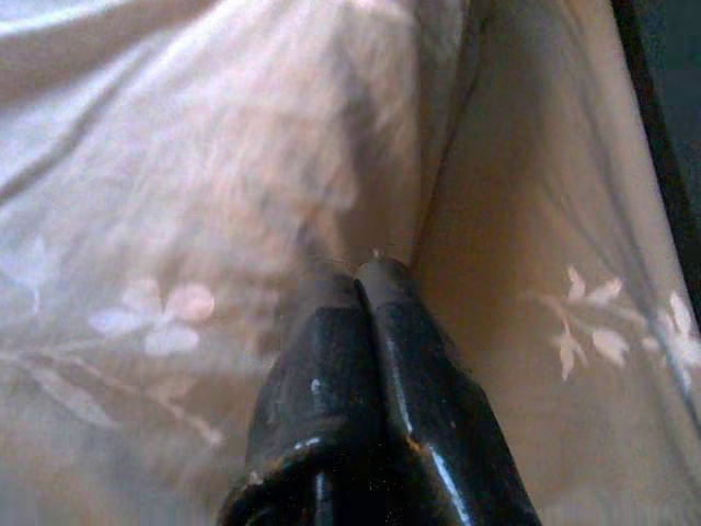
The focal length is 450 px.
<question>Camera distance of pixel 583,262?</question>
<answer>Approximately 12 in</answer>
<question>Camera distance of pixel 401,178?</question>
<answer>Approximately 9 in</answer>
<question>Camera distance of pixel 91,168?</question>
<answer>Approximately 10 in</answer>
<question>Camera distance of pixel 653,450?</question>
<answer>Approximately 10 in</answer>
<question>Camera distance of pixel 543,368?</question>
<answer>Approximately 11 in</answer>
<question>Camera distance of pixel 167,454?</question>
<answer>Approximately 7 in</answer>
